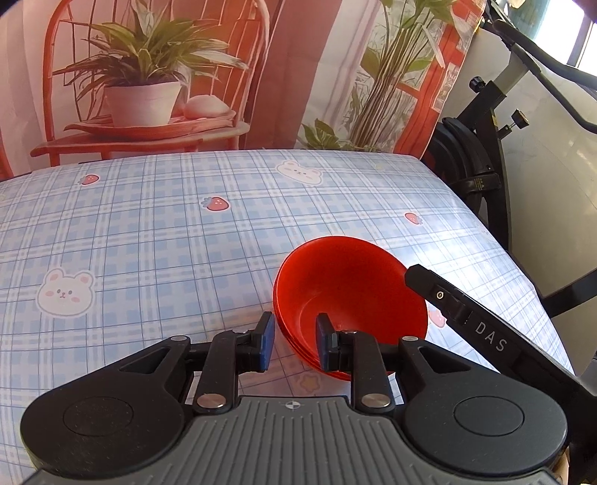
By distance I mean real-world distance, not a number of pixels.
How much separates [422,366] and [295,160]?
386mm

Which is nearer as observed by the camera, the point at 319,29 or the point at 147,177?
the point at 147,177

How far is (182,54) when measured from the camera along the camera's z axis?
14.17 inches

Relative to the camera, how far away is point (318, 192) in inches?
14.46

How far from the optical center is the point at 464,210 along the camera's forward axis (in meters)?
0.455

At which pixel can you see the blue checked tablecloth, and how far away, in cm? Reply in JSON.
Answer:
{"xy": [149, 238], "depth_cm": 25.4}

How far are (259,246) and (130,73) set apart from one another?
392mm

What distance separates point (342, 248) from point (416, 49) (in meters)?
0.585

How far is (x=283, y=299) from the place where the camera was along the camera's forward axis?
183mm

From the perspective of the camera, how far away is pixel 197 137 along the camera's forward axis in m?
0.505

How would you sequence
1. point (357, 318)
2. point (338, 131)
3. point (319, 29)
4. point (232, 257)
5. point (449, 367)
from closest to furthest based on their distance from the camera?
point (449, 367), point (357, 318), point (232, 257), point (319, 29), point (338, 131)

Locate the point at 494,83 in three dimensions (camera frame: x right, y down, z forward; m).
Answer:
(0.581, -0.485, 0.529)

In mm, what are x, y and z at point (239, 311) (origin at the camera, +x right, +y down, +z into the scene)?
(-45, 50, 230)

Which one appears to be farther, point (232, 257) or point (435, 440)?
point (232, 257)

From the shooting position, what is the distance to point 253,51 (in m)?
0.403

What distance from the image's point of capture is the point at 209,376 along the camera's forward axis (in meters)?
0.069

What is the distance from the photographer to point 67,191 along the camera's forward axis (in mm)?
265

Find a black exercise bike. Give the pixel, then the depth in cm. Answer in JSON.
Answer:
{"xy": [496, 123], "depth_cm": 57.8}

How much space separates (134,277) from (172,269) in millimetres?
38
